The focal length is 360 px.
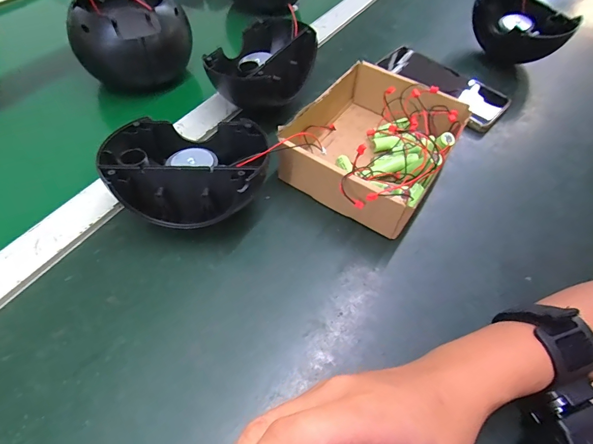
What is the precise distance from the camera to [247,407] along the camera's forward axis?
9.80 inches

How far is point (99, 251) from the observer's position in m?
0.31

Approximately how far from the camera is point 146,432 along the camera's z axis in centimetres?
23.7

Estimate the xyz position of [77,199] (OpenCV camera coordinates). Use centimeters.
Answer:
(-20.6, -2.1, 34.1)

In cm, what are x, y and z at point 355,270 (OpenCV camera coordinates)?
(5.1, 4.2, 31.7)

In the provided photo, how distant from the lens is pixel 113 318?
0.28m

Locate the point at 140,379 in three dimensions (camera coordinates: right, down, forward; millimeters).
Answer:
(-110, 110, 255)

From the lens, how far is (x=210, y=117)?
42.1 cm

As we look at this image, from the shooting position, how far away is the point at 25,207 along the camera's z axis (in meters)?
0.75

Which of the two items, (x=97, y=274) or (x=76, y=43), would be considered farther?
(x=76, y=43)

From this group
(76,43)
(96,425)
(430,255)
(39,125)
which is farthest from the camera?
(39,125)

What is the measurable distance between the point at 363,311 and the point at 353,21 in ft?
1.59

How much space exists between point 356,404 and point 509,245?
255 mm

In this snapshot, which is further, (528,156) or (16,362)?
(528,156)

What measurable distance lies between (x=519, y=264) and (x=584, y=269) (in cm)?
6.4

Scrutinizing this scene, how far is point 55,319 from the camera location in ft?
0.91

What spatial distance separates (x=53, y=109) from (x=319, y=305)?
724 mm

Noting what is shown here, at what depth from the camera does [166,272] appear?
0.994 ft

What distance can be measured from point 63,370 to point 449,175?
387 millimetres

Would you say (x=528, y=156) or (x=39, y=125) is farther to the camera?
(x=39, y=125)

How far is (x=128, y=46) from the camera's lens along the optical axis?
38.8 cm

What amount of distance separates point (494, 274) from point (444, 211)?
7.5 cm

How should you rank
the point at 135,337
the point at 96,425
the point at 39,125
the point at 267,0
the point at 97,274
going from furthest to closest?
the point at 39,125 > the point at 267,0 > the point at 97,274 > the point at 135,337 > the point at 96,425
